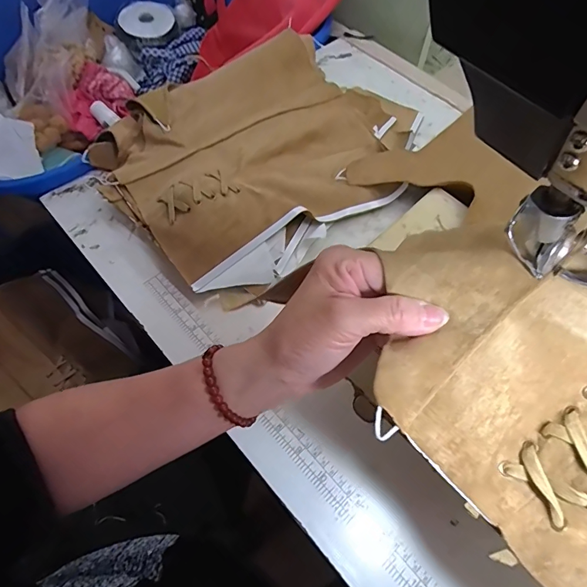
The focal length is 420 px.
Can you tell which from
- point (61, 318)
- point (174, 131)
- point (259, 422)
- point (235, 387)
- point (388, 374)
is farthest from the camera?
point (61, 318)

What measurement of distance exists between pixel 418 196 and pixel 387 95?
195 mm

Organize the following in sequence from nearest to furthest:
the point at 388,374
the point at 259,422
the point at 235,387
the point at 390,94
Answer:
the point at 388,374 → the point at 235,387 → the point at 259,422 → the point at 390,94

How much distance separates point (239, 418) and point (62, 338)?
1.559 feet

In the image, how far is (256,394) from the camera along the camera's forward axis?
0.26 meters

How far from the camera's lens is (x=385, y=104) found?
0.55 metres

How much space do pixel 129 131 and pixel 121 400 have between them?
1.169 feet

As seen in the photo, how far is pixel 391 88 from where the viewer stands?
582 mm

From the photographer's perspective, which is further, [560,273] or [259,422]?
[259,422]

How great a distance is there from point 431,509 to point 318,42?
0.63 m

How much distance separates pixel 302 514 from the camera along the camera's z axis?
334 mm

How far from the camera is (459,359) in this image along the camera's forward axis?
0.22m

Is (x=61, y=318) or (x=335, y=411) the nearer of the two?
(x=335, y=411)

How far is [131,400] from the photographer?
275 mm

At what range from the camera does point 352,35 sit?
0.65m

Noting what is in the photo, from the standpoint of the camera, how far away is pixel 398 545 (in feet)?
1.08

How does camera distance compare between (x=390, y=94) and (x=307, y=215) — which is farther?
(x=390, y=94)

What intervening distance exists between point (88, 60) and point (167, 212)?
506 millimetres

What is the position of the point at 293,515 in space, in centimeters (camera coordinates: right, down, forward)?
(0.0, 17.8, 33.5)

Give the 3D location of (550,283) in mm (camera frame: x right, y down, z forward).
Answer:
(136, -5, 221)

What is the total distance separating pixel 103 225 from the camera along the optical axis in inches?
18.67

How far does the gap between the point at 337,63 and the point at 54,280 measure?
0.59 m

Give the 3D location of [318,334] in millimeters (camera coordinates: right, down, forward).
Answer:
(13, 22, 224)
